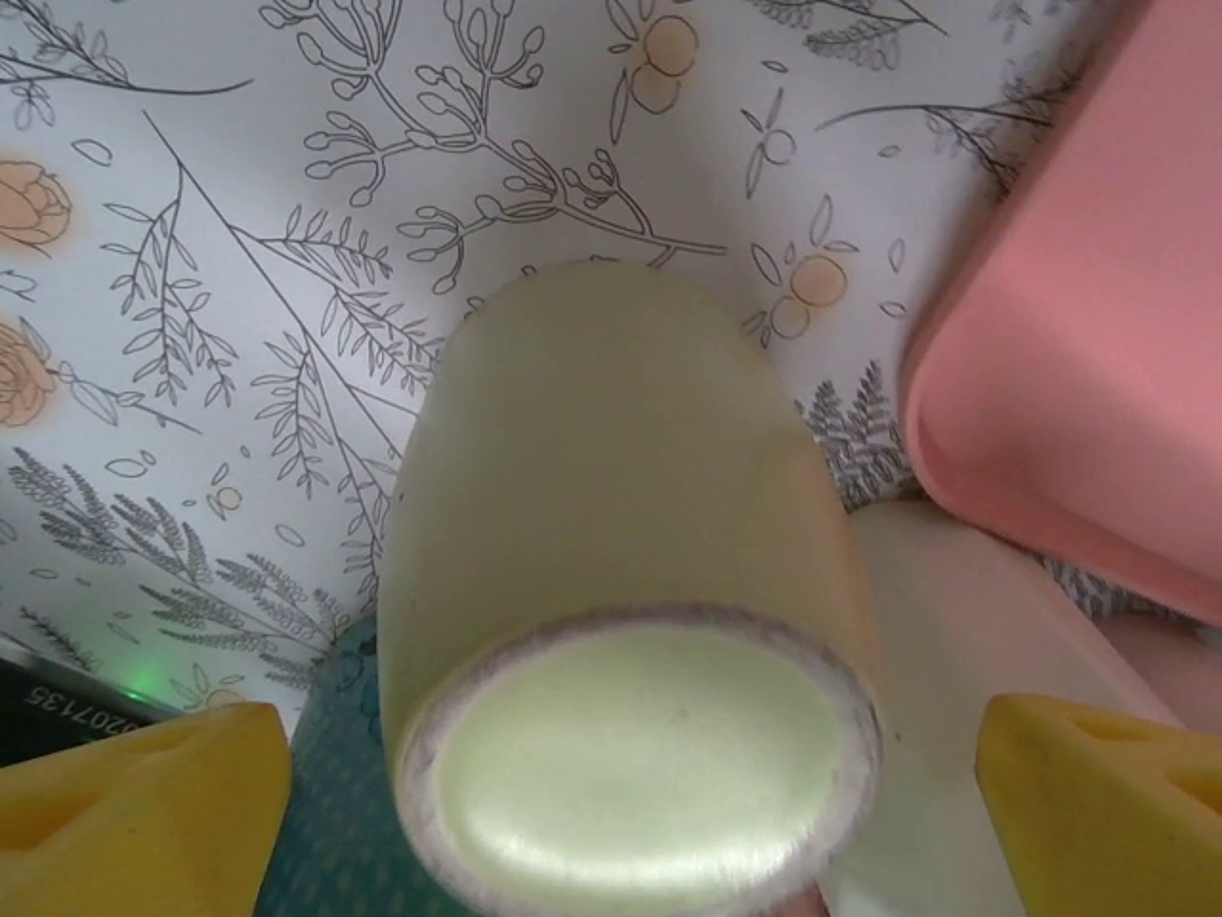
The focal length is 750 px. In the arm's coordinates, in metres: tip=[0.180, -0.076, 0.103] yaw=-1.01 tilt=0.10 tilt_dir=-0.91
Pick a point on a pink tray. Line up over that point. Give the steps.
Pink tray: at (1062, 373)
Going straight down, the gripper lands at: (631, 731)
Gap right in the image ~ 0.114 m
Gap up in the image ~ 0.012 m
Image right, in the arm's axes = (cos(yaw), sin(yaw)) = (cos(-1.01), sin(-1.01)) = (0.532, -0.847)
Image up, in the arm's axes = (-sin(yaw), cos(yaw)) = (0.847, 0.532)
Move = gap right * image right + gap up * image up = 0.114 * (0.532, -0.847) + 0.012 * (0.847, 0.532) = (0.071, -0.090) m
New position = tip + move = (0.180, -0.076) + (0.071, -0.090) = (0.251, -0.166) m
Length of the move = sqrt(0.071**2 + (-0.090)**2) = 0.115 m
Lined up to begin with (within 0.02 m)? 0.115 >= 0.02, so no
